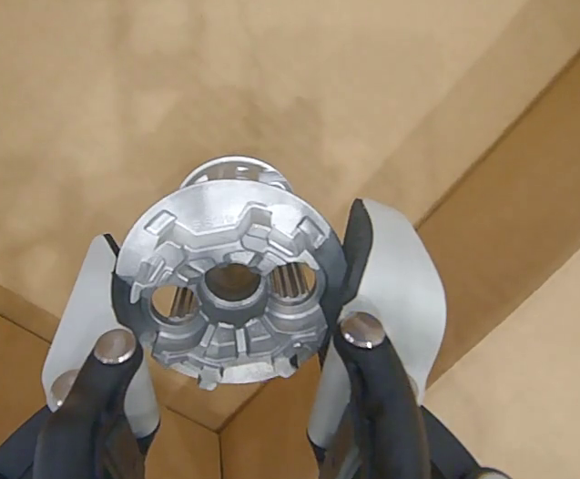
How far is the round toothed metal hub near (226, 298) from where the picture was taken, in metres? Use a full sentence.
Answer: The z-distance from the camera to the round toothed metal hub near (226, 298) is 0.117m.
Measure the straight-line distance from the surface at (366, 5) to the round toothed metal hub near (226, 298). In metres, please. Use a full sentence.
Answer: Measured in 3D, the distance from the surface at (366, 5) to the round toothed metal hub near (226, 298) is 0.120m.
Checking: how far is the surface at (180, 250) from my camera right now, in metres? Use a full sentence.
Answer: Along the camera's viewing axis, the surface at (180, 250) is 0.105m out.
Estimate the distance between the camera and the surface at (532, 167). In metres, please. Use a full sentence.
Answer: The surface at (532, 167) is at a depth of 0.171m.
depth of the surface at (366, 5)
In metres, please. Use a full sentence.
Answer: Measured from the camera, the surface at (366, 5) is 0.159m away.
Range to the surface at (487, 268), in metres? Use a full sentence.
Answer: The camera sees the surface at (487, 268) at a depth of 0.163m.
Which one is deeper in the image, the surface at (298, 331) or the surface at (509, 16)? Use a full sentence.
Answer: Of the two, the surface at (509, 16) and the surface at (298, 331), the farther is the surface at (509, 16).
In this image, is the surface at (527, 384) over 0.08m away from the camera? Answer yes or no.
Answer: Yes.
